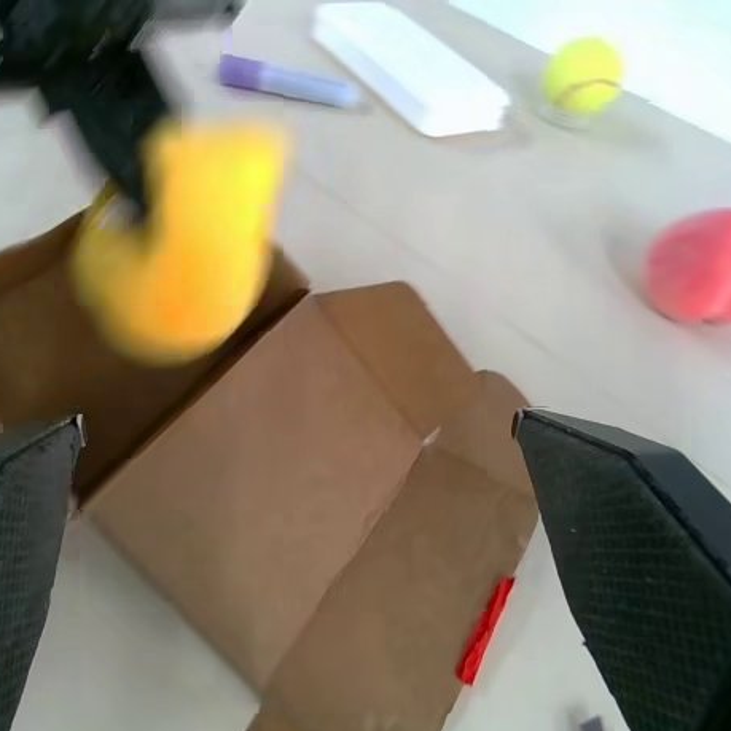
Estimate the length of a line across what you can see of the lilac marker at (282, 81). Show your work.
Physical size ≈ 11.4 cm
Edge pixels: (219, 69), (358, 96)
Apparent size = sqrt((358 - 219)^2 + (96 - 69)^2) = 142 px
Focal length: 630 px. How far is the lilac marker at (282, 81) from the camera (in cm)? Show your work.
Depth = focal length * physical size / apparent size = 630 * 11.4 / 142 = 50.6 cm
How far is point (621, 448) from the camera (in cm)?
7.6
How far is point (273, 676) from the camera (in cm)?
20.7
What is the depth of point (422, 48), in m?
0.556
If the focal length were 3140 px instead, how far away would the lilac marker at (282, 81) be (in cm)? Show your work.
Depth = focal length * physical size / apparent size = 3140 * 11.4 / 142 = 252.1 cm
